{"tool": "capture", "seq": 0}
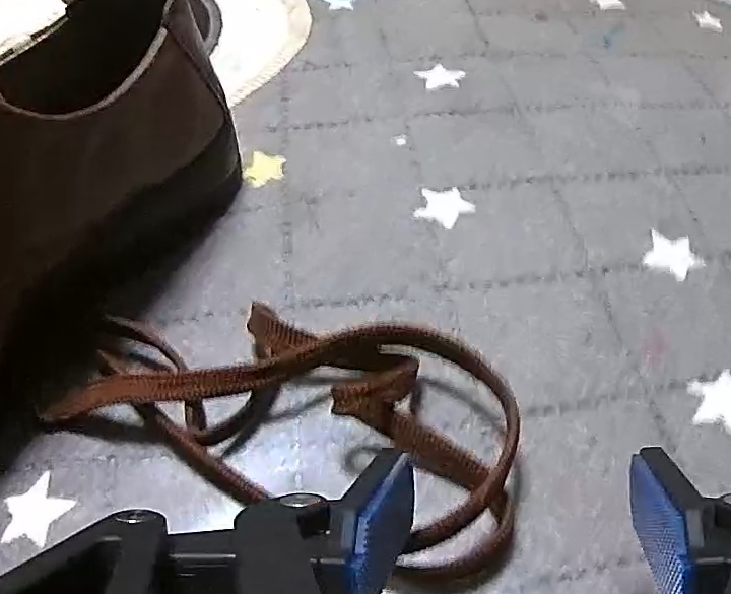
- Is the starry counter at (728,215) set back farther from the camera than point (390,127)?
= nope
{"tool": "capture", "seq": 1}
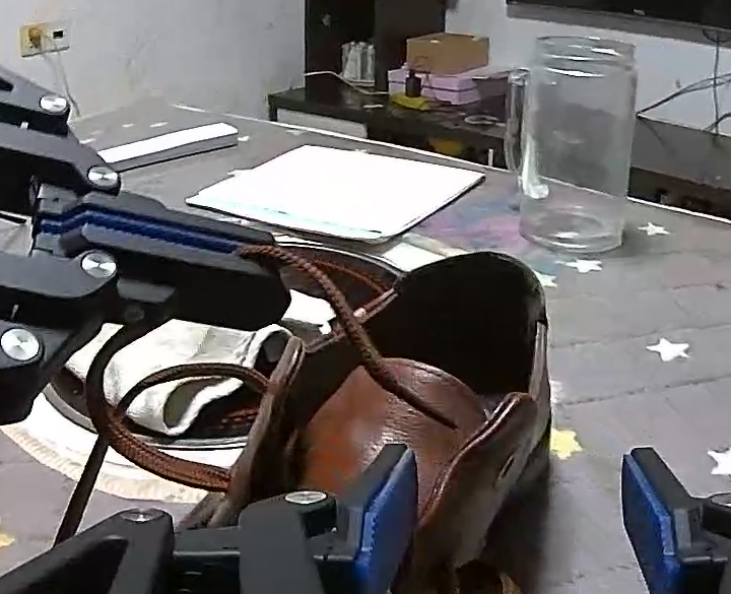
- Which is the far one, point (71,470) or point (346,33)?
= point (346,33)
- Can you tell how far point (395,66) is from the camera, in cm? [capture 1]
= 265.5
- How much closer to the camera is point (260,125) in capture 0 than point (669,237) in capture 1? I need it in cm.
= 20.1
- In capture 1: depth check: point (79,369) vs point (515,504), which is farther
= point (79,369)
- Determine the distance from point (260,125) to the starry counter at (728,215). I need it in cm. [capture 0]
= 20.2
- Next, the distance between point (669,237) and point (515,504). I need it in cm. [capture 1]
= 32.1
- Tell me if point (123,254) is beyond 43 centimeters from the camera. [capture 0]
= nope
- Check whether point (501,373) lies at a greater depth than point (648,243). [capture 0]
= nope
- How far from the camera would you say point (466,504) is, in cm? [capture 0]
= 18.3
